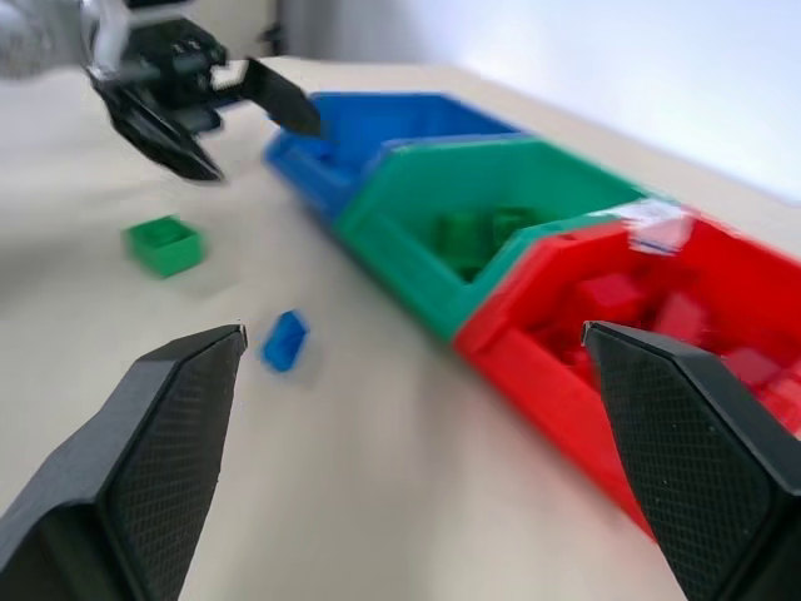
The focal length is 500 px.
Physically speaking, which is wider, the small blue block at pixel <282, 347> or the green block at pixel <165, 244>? The green block.
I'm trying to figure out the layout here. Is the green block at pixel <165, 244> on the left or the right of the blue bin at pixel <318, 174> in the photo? Left.
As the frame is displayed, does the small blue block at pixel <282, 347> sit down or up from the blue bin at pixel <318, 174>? Down.
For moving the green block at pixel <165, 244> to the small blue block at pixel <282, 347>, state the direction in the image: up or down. Down.
